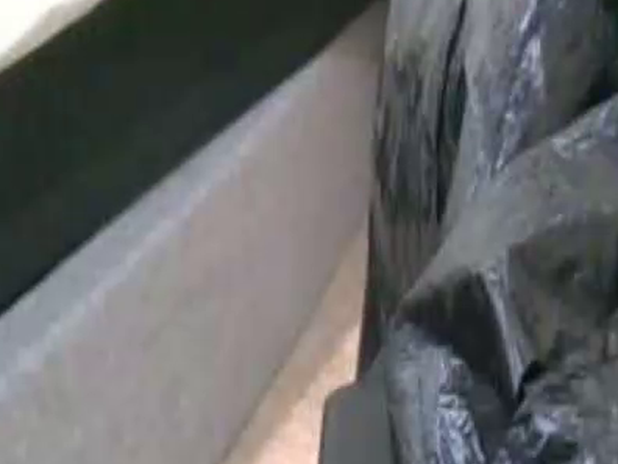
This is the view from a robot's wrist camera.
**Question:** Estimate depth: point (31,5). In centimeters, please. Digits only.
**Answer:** 43.8

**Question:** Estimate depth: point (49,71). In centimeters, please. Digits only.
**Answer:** 49.6

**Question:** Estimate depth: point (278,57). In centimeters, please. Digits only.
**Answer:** 69.3

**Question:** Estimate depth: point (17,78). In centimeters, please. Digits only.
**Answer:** 47.8

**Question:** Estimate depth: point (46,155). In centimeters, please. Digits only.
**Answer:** 50.4

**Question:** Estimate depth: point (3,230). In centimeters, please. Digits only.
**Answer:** 48.7

